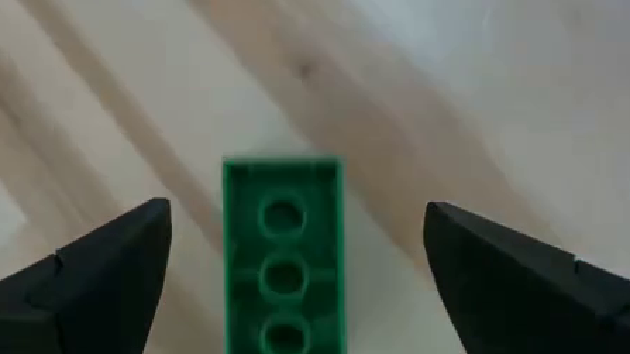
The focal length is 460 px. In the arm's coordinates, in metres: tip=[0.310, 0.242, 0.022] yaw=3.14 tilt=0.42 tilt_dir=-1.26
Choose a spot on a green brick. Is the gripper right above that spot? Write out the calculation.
Green brick: at (282, 279)
Spot straight below the gripper: (302, 212)
Error right in the picture ≈ -0.005 m
Error up in the picture ≈ -0.018 m
Picture right, in the arm's axes = (cos(yaw), sin(yaw)) = (cos(3.14), sin(3.14)) = (-1.000, 0.002)
Picture up, in the arm's axes = (-sin(yaw), cos(yaw)) = (-0.002, -1.000)
Move = error right × picture right + error up × picture up = -0.005 × (-1.000, 0.002) + (-0.018) × (-0.002, -1.000) = (0.005, 0.018) m
Target = tip + move = (0.310, 0.242) + (0.005, 0.018) = (0.315, 0.260) m
Length of the move = √(0.005² + 0.018²) = 0.019 m
Lined up (within 0.02 m)? 0.019 < 0.02, so yes
